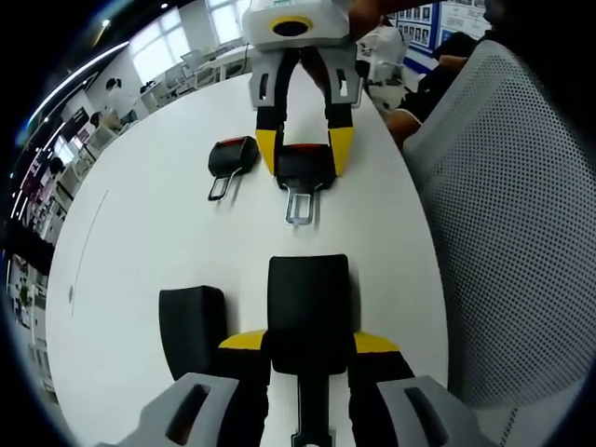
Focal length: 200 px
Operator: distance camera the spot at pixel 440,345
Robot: about 11.1 cm
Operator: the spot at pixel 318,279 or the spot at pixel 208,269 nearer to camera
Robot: the spot at pixel 318,279
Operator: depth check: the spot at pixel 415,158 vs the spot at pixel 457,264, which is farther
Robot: the spot at pixel 415,158
